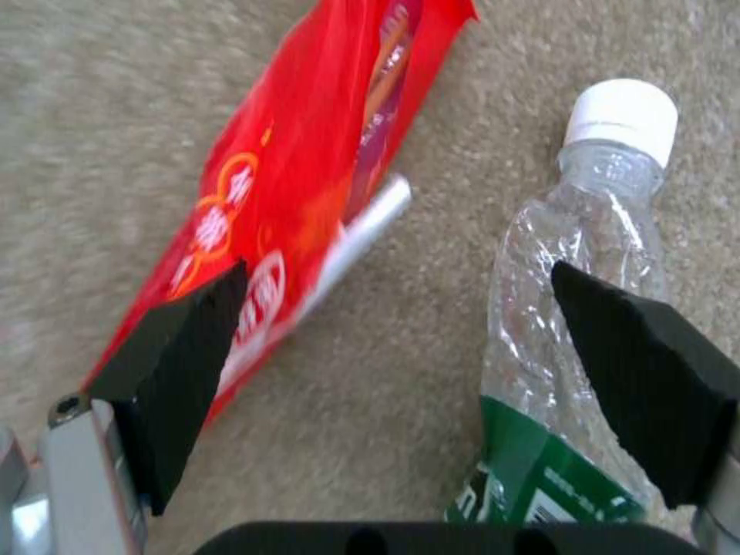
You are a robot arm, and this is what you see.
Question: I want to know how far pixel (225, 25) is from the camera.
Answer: 0.160 meters

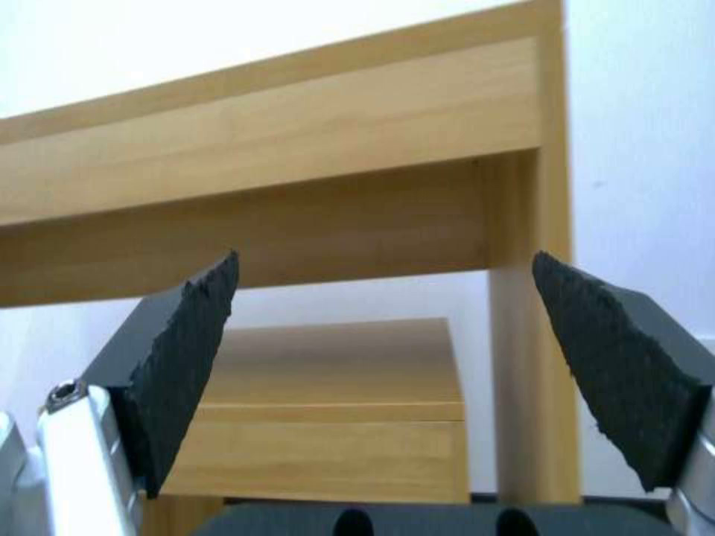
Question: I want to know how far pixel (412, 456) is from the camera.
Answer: 0.408 meters

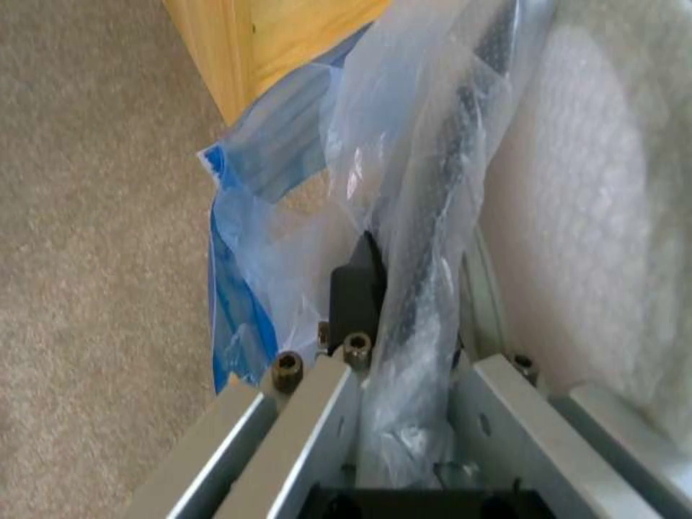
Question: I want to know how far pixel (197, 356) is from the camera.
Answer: 0.391 meters

